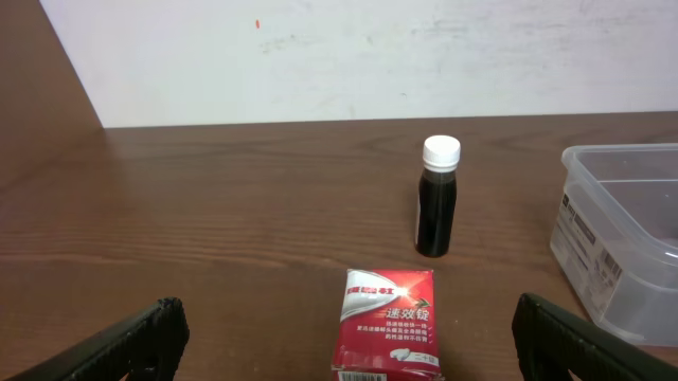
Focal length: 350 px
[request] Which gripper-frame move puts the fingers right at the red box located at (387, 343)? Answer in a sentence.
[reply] The move is 1.1 in right, 3.7 in down and 2.7 in forward.
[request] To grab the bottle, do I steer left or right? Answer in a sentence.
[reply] I'm going with right.
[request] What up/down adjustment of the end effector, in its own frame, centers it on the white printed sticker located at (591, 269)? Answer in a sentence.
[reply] The up/down move of the end effector in its own frame that lines it up with the white printed sticker located at (591, 269) is 3.9 in down.
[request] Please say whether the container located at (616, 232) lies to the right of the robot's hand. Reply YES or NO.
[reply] YES
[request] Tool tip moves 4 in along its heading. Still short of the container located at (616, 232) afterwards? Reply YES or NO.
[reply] YES
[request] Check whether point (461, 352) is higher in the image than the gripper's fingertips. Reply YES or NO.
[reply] NO.
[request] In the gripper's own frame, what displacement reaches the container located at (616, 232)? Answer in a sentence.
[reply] Using the gripper's own axes, the move from the fingertips to the container located at (616, 232) is 7.3 in right, 2.1 in down and 4.9 in forward.
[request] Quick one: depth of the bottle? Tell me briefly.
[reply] Looks like 11.4 in.
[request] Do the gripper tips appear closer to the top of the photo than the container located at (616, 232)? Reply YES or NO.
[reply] NO.
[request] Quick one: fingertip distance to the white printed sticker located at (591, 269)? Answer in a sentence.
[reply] I estimate 10.2 in.
